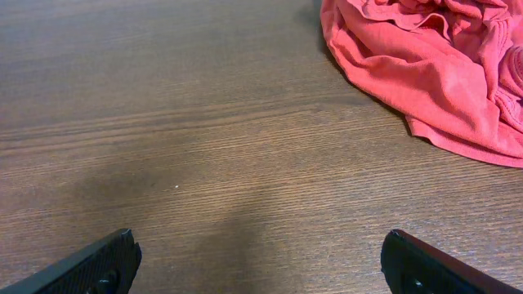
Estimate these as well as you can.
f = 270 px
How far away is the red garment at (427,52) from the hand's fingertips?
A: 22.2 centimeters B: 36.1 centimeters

A

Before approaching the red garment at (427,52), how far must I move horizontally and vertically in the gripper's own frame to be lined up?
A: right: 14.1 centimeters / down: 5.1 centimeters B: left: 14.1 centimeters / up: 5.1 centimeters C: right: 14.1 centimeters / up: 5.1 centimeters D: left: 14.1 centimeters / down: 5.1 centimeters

C

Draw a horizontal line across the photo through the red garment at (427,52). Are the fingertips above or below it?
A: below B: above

A

